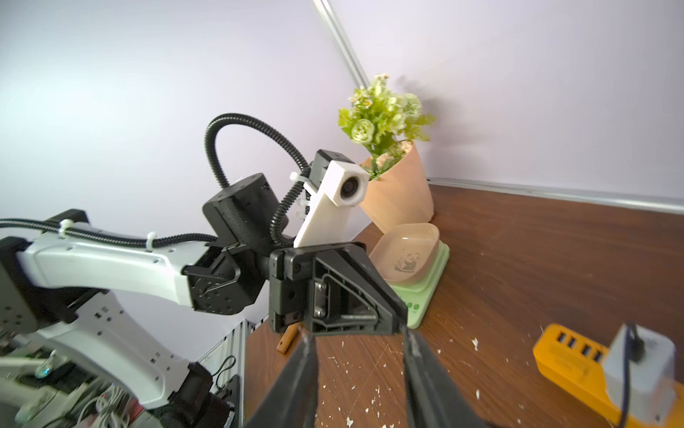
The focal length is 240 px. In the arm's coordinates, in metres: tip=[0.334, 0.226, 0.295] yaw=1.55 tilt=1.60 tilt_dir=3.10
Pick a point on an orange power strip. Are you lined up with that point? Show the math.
Orange power strip: at (568, 355)
Where the gripper would land if lowered straight down: below the picture
Offset right in the picture ≈ 0.122 m
Offset up in the picture ≈ 0.108 m
Picture right, in the arm's axes = (cos(yaw), sin(yaw)) = (cos(1.55), sin(1.55)) = (0.021, 1.000)
Picture up, in the arm's axes = (-sin(yaw), cos(yaw)) = (-1.000, 0.021)
Move = offset right × picture right + offset up × picture up = 0.122 × (0.021, 1.000) + 0.108 × (-1.000, 0.021) = (-0.105, 0.124) m
Target = tip + move = (0.334, 0.226) + (-0.105, 0.124) = (0.229, 0.350) m
Distance to move = √((-0.105)² + 0.124²) = 0.162 m
Lined up (within 0.02 m)? 0.162 ≥ 0.02, so no
